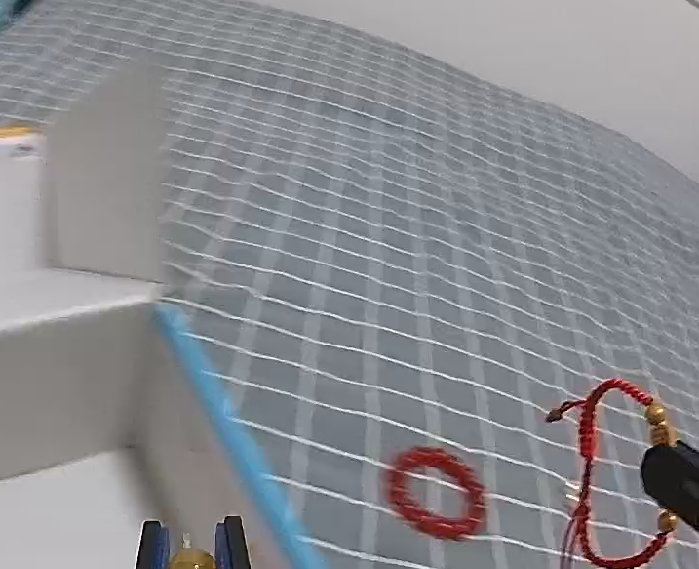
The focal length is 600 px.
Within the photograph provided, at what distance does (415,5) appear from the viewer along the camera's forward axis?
3.519ft

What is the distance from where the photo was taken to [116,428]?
1.014 feet

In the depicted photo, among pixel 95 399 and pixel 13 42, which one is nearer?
pixel 95 399

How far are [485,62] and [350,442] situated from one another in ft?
3.15

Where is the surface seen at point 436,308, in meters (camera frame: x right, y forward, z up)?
(0.083, 0.573, -0.021)

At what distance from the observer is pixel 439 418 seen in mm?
450

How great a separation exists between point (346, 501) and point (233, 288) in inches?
8.29

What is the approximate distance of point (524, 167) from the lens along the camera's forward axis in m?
0.95

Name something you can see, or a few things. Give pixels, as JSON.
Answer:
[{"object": "round red bead bracelet", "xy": [435, 494]}]

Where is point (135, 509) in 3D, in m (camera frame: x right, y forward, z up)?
(-0.116, 0.298, -0.124)

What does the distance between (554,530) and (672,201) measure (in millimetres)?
915

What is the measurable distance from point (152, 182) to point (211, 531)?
166mm

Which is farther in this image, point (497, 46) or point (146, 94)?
point (497, 46)

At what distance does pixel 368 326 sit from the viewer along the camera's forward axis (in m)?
0.51

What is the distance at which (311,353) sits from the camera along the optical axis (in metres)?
0.46

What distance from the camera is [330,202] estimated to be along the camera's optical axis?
2.191ft

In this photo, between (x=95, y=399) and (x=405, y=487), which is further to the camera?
(x=405, y=487)

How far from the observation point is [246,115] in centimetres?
78.7
